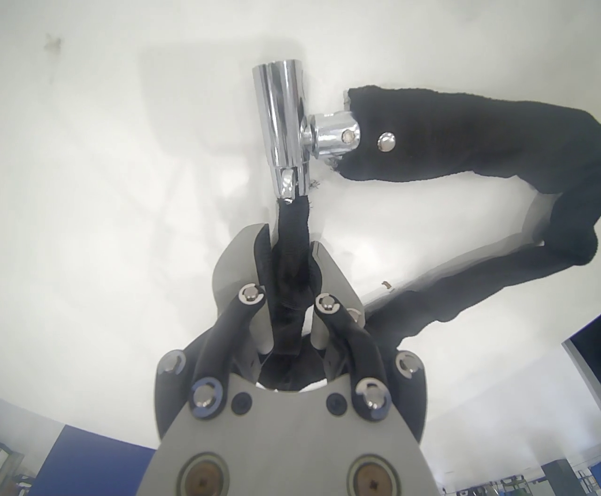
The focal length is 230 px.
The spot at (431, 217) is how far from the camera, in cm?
12.2
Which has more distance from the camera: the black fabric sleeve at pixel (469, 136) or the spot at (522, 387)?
spot at (522, 387)
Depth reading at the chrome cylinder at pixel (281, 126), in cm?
9.1
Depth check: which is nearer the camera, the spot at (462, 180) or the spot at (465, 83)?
spot at (465, 83)
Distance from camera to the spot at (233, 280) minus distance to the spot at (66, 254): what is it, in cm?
-3.8
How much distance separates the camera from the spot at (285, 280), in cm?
12.4
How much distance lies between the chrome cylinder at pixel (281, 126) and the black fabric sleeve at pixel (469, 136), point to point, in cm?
8.0
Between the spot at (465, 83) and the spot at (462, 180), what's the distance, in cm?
4.4
